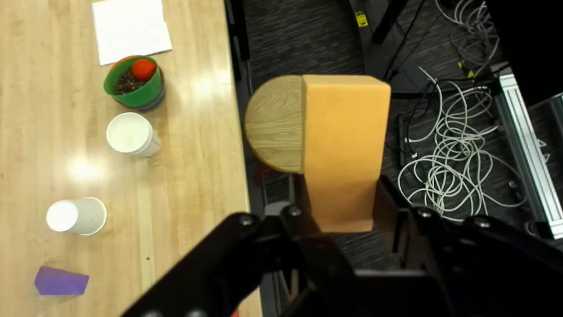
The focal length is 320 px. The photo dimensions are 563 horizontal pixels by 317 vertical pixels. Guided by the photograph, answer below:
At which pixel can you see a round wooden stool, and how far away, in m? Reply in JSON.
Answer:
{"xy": [272, 123], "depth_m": 1.100}

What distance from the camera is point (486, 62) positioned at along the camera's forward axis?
73.74 inches

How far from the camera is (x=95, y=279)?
67.3cm

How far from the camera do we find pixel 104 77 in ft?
2.560

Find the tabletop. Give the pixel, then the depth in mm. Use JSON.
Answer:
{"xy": [194, 185], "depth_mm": 714}

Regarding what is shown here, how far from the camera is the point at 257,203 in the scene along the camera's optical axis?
1704mm

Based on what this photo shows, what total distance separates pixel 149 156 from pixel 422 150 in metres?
1.482

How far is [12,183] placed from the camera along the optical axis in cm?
71.4

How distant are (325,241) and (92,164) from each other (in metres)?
0.769

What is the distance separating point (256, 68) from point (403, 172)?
106.1 cm

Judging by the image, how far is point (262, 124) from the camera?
1098 millimetres

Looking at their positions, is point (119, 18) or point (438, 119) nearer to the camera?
point (119, 18)

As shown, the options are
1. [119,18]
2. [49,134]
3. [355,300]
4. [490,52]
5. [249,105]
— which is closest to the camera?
[355,300]

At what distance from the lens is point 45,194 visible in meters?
0.707

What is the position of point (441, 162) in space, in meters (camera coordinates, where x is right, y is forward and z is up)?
(0.859, 1.734, -0.023)

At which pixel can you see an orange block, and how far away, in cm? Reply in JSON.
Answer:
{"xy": [345, 127], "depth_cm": 15.5}

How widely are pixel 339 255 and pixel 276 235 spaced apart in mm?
31

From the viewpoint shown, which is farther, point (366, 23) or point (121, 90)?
point (366, 23)

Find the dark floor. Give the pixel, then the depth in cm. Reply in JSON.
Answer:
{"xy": [303, 39], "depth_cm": 203.4}

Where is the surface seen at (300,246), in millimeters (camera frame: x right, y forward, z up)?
(6, 95, -26)

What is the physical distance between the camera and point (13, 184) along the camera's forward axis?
0.714 meters
